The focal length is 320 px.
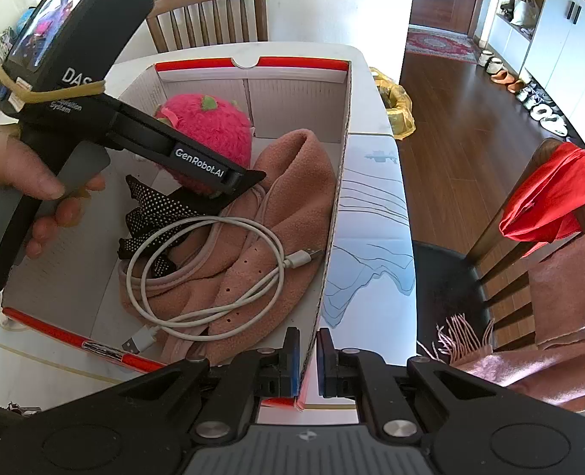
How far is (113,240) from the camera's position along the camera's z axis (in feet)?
0.869

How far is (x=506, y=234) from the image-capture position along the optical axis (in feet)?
1.395

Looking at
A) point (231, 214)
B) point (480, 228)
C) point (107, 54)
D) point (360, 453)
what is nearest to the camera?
point (360, 453)

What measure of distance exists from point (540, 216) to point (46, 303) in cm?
58.5

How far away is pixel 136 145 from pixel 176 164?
25 mm

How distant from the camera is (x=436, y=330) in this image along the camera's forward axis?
518mm

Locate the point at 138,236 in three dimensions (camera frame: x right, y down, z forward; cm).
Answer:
(-13.2, -0.2, 25.2)

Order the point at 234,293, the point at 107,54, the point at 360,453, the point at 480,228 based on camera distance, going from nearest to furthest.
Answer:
1. the point at 360,453
2. the point at 107,54
3. the point at 234,293
4. the point at 480,228

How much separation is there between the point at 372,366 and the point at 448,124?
1.735 m

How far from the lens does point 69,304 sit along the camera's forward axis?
21.2cm

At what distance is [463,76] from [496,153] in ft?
2.707

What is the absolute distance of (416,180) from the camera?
1.270m

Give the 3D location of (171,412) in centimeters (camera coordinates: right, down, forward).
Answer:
(-2.7, 3.8, 5.8)

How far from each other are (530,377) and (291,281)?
1.291 ft

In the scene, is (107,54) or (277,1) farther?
(277,1)

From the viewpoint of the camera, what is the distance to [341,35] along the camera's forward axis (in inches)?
42.24

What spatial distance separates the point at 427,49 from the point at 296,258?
8.221ft

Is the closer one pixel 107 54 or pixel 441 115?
pixel 107 54

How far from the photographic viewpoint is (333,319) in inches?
9.37

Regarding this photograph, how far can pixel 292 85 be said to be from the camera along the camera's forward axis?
286 millimetres

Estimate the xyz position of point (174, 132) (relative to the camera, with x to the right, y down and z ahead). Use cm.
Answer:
(-6.2, -5.6, 15.3)

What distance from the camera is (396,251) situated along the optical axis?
10.52 inches

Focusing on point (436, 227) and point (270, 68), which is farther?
point (436, 227)
